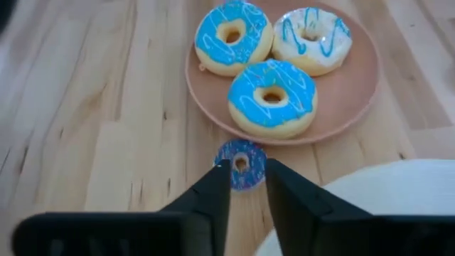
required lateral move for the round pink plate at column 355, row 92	right
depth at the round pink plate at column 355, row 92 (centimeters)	23.4
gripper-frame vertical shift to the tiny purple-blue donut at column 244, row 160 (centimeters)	down: 3.8
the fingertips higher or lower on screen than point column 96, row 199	higher
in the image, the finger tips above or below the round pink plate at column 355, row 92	below
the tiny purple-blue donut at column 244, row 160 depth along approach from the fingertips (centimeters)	8.5
